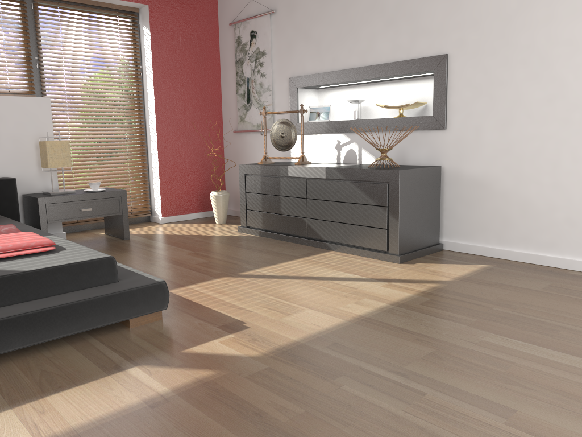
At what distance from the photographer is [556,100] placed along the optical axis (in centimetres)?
301

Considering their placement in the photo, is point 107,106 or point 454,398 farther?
point 107,106

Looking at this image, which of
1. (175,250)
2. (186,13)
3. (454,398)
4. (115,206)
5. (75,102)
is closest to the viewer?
(454,398)

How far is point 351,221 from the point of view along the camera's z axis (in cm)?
356

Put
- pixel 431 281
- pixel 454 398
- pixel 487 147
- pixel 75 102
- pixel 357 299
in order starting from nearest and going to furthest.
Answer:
pixel 454 398 < pixel 357 299 < pixel 431 281 < pixel 487 147 < pixel 75 102

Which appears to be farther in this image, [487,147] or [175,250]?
[175,250]

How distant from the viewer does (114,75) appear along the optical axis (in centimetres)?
487

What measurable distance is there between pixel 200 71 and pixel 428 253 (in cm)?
312

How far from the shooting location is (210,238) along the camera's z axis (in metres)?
4.26

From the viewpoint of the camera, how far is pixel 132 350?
2008 mm

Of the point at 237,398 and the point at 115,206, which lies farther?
the point at 115,206

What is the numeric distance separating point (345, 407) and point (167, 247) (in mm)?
2685

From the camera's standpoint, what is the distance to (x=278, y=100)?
4.80 m

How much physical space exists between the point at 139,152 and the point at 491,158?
11.0 feet

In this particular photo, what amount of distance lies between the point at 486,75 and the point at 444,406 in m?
2.45

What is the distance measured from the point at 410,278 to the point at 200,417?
1.74m

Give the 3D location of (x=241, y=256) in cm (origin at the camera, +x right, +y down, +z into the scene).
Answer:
(-35, 27, 359)

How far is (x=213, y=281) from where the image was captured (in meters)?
2.97

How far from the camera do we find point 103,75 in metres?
4.74

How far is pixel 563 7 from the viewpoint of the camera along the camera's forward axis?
9.56 ft

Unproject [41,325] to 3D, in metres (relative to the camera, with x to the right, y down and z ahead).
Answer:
(-0.97, 0.42, 1.96)

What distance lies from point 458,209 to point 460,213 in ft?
0.08

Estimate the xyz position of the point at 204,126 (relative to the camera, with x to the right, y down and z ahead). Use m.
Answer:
(-0.91, -0.97, 5.34)
